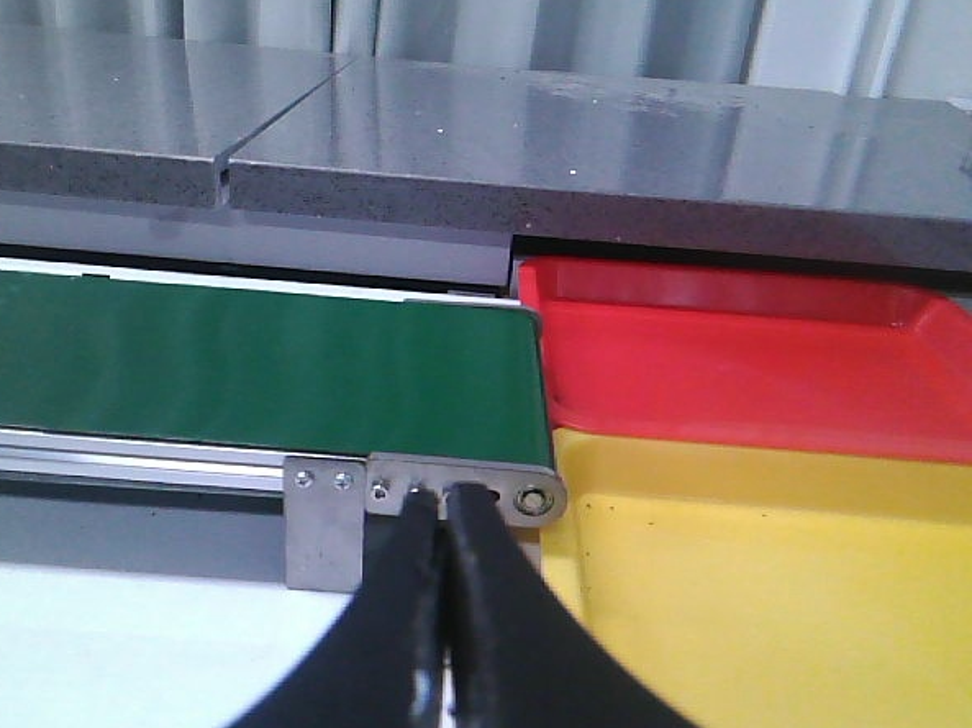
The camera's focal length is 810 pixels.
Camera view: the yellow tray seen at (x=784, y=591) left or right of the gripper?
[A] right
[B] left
[A]
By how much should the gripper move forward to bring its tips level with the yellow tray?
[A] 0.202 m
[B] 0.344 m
[A]
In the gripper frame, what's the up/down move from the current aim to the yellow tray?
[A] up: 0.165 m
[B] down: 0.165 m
[B]
